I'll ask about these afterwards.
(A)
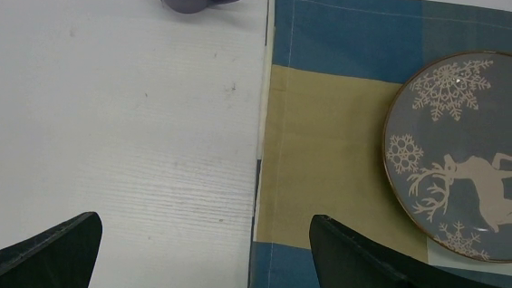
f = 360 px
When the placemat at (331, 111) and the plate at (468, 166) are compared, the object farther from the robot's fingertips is the plate.
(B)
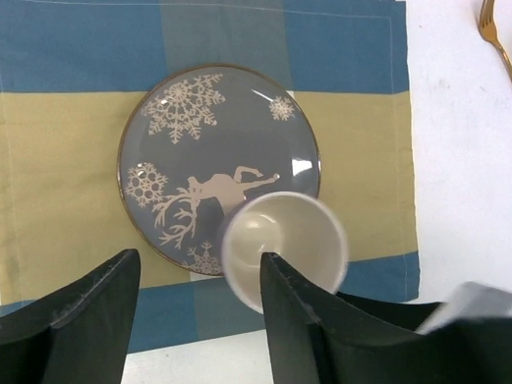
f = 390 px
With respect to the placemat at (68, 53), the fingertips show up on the right side of the frame.
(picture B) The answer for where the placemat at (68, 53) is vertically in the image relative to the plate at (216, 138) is up.
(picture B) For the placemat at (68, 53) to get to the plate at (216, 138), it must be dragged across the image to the right.
